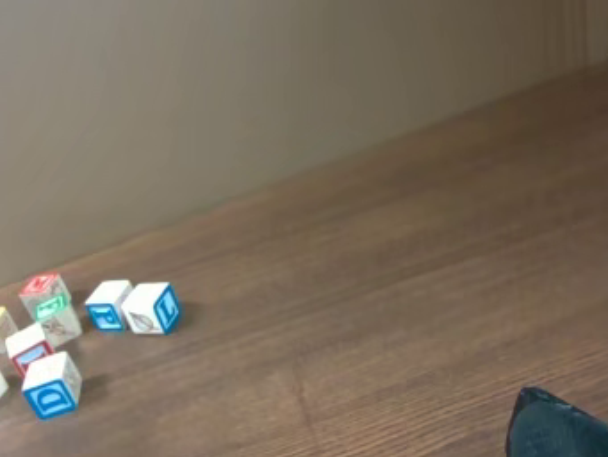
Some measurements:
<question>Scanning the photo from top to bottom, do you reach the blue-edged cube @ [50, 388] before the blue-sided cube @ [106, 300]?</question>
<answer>No</answer>
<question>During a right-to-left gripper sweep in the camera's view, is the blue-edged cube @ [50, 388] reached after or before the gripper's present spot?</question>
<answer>After</answer>
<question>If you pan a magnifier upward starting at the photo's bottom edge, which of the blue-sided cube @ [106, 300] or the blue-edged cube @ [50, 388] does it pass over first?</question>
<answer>The blue-edged cube</answer>
